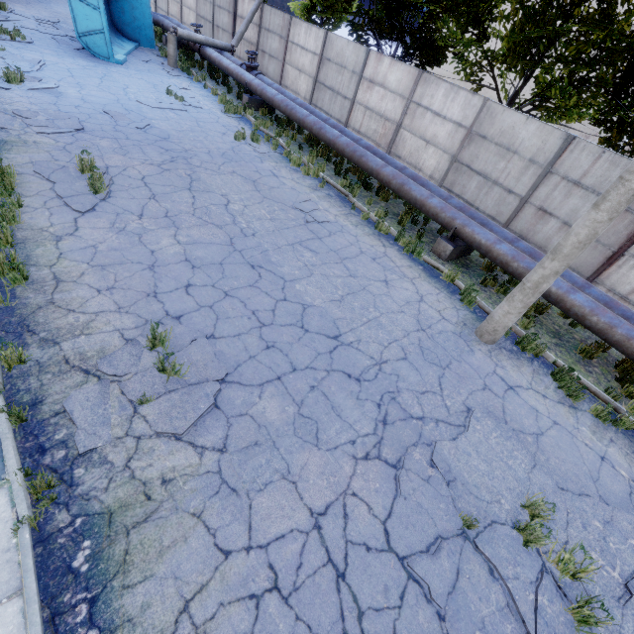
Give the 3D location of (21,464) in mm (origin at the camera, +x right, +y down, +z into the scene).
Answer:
(-3012, 1498, 3229)

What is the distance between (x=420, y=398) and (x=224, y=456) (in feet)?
10.7

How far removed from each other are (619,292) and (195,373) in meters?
11.2

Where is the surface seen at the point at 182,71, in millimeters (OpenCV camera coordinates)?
(-7093, -12955, 16750)

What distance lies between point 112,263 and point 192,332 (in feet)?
7.02

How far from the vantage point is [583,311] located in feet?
23.4

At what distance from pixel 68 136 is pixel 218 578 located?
10637 mm

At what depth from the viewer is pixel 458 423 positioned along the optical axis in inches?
205

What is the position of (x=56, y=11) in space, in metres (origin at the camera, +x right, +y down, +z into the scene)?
(-15.36, -18.05, 18.72)

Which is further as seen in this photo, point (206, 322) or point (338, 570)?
point (206, 322)

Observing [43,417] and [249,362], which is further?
[249,362]

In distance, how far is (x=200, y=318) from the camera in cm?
525

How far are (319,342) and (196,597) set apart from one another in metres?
3.64

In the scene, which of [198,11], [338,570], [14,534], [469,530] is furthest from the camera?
[198,11]

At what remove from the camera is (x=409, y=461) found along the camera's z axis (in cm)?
442

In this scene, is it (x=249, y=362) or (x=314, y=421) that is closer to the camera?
(x=314, y=421)

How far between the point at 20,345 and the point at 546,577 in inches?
283

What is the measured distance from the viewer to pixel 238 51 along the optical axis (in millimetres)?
19625

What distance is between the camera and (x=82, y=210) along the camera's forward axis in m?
6.27

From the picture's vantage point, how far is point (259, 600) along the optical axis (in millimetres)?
3006

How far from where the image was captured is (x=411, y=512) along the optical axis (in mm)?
3969

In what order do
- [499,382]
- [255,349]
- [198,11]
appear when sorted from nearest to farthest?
[255,349]
[499,382]
[198,11]

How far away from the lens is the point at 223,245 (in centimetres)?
688
